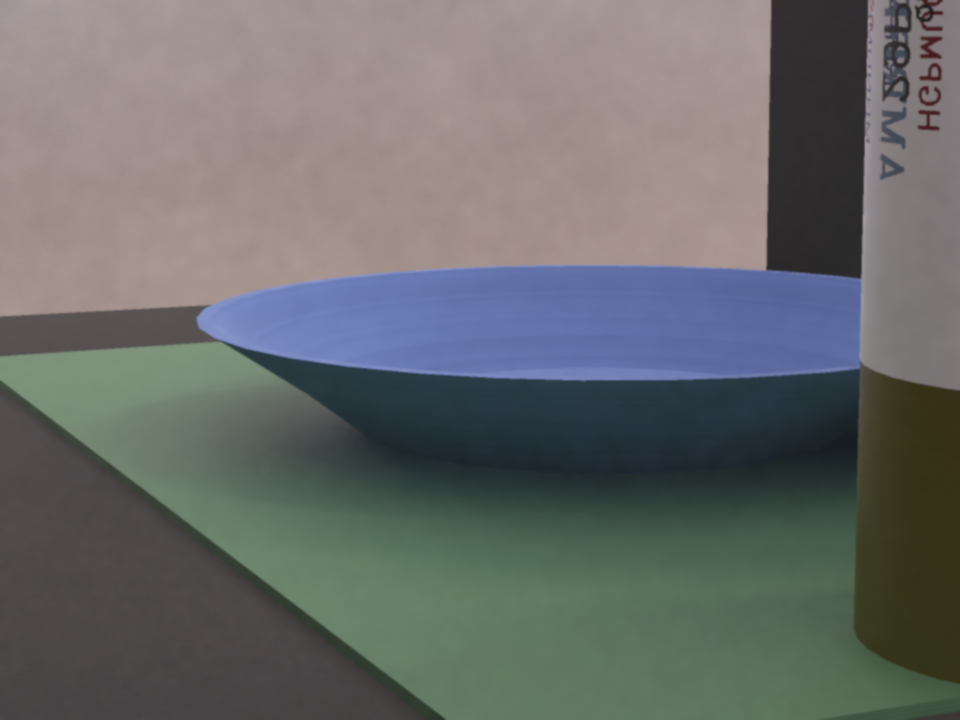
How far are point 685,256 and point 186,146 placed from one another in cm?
23.4

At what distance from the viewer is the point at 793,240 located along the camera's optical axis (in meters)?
0.69

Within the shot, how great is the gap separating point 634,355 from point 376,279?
0.07m

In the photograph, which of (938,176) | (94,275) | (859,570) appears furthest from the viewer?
(94,275)

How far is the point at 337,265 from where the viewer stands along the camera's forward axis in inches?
35.89

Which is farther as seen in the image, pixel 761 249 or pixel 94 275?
pixel 761 249

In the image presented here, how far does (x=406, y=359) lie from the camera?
51.0cm

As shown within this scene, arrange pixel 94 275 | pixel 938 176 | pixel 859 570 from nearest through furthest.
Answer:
1. pixel 938 176
2. pixel 859 570
3. pixel 94 275

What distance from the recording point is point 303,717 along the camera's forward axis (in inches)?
11.19

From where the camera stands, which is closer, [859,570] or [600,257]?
[859,570]

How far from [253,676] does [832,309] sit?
25.1cm

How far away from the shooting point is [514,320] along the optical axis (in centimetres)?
53.6

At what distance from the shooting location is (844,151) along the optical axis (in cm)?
64.5

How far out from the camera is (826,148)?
65.9cm

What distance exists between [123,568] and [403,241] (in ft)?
1.86

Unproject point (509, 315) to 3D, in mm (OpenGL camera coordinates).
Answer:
(7, 11, -537)

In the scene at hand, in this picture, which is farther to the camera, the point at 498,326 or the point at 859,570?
the point at 498,326

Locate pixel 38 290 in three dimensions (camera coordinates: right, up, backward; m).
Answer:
(-0.177, 0.028, -0.867)

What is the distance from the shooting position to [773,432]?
41.7cm

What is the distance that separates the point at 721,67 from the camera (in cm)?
96.4

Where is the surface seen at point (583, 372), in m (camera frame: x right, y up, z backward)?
(0.025, -0.003, -0.515)

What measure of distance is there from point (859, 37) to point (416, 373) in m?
0.28

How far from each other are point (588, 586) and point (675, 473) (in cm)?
8.6
